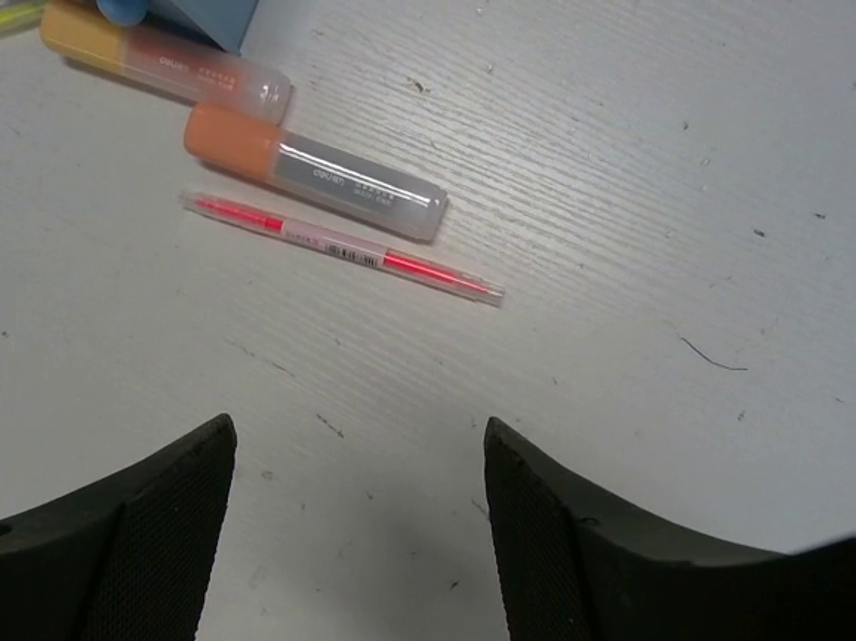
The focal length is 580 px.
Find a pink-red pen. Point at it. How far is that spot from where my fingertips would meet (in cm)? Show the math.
Where the fingertips would meet: pixel (357, 428), depth ≈ 14.9 cm
Pink-red pen: pixel (339, 249), depth ≈ 25.2 cm
Forward = object depth - fingertip depth = 25.2 - 14.9 = 10.3 cm
Right of the fingertips ≈ -1.2 cm
Down from the fingertips ≈ -6.6 cm
Total distance = sqrt(forward^2 + right^2 + down^2) = sqrt(10.3^2 + (-1.2)^2 + (-6.6)^2) = 12.3 cm
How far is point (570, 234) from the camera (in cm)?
24.0
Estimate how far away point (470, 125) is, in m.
0.243
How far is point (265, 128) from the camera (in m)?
0.246
